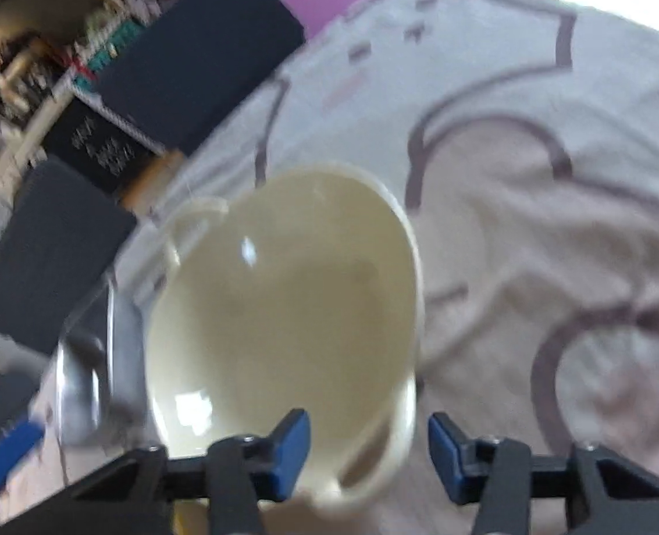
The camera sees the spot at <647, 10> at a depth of 106.2 centimetres.
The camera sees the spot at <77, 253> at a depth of 77.8 centimetres.
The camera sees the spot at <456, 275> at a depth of 20.6 centimetres.
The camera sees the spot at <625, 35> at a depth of 20.7 centimetres.
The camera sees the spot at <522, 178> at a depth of 20.8 centimetres.
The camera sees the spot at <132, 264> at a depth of 41.0 centimetres.
